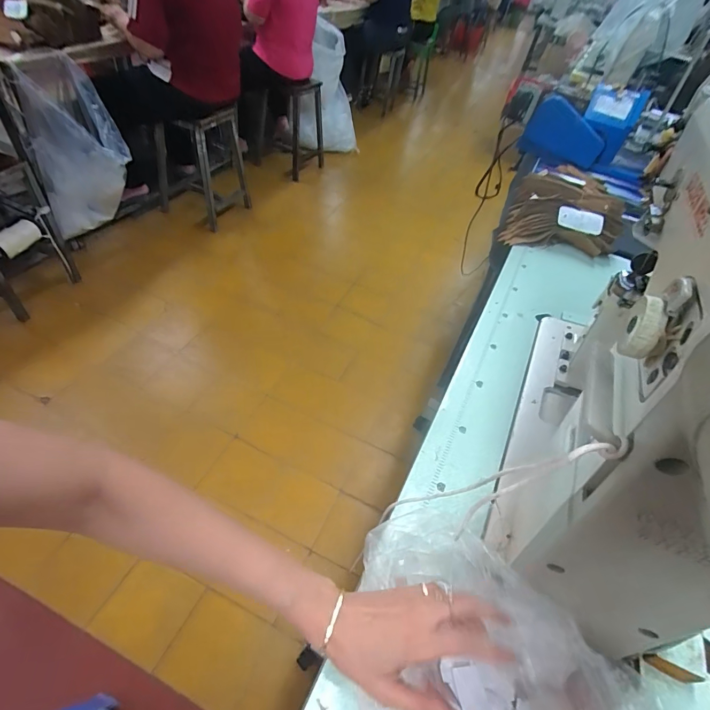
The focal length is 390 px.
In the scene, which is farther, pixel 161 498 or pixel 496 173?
pixel 496 173

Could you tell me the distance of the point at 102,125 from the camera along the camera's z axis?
57.49 inches

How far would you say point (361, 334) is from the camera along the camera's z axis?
1629 millimetres

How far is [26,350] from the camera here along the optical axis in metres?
1.43

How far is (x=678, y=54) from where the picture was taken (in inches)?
61.81

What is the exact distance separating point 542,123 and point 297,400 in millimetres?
1210

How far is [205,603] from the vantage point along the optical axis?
38.27 inches

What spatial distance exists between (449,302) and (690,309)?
1645mm

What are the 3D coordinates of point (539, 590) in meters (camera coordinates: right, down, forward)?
(0.167, 0.214, 0.351)

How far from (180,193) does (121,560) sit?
1646 millimetres

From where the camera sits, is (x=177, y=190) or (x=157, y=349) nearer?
(x=157, y=349)

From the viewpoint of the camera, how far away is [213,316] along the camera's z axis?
1644 millimetres

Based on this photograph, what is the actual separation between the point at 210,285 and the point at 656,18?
6.386ft

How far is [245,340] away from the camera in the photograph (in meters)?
1.58

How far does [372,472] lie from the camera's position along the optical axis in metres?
1.26

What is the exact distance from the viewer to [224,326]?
5.313 ft

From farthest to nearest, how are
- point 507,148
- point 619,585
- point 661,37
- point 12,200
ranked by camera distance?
point 12,200, point 661,37, point 507,148, point 619,585

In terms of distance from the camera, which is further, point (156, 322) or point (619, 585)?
point (156, 322)

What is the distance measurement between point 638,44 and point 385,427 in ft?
5.64

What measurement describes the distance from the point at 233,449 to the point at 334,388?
0.43m

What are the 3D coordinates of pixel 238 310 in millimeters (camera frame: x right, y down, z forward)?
(-501, -189, 1662)

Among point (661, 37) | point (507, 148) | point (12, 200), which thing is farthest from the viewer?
point (12, 200)

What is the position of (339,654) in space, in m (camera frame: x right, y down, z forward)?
(-0.013, 0.247, 0.319)
